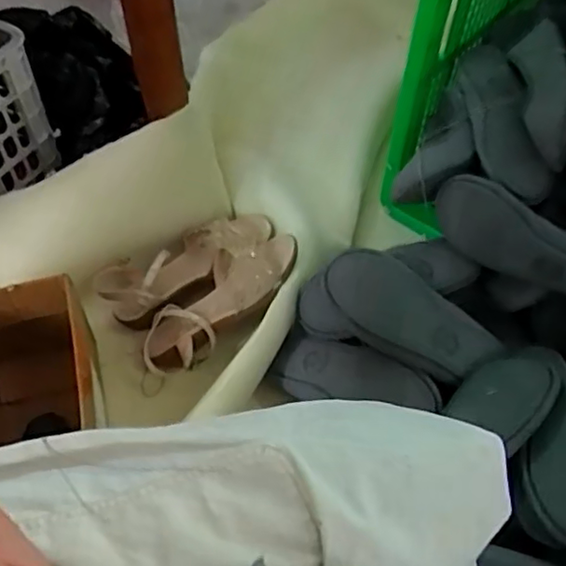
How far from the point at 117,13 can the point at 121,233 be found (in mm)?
429

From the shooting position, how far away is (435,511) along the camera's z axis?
328 mm

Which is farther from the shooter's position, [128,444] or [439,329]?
[439,329]

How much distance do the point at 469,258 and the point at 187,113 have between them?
0.399 meters

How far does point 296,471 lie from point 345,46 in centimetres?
106.3

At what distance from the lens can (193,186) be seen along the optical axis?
2.932 ft

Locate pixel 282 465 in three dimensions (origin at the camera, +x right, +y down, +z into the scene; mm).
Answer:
(0, 93, 324)

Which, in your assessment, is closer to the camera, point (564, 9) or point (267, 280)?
point (267, 280)

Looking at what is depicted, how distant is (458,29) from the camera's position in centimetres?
83.0

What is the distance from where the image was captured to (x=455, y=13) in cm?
79.7

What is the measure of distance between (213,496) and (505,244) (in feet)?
1.800

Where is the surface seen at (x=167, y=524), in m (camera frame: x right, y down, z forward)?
(-0.057, 0.120, 0.318)

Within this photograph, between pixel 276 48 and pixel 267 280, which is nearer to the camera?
pixel 267 280

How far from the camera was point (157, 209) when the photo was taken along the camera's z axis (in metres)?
0.893

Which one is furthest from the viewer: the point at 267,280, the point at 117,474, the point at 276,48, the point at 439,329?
the point at 276,48

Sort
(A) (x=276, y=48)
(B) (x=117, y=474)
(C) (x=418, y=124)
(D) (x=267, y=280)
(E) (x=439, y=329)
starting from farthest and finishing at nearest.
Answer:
1. (A) (x=276, y=48)
2. (C) (x=418, y=124)
3. (D) (x=267, y=280)
4. (E) (x=439, y=329)
5. (B) (x=117, y=474)

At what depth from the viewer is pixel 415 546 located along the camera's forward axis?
0.317m

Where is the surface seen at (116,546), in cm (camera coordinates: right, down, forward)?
(-8.1, 12.8, 31.1)

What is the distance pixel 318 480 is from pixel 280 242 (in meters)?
0.567

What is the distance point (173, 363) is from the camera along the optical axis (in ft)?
2.725

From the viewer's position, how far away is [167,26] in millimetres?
738

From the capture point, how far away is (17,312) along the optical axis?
0.760m
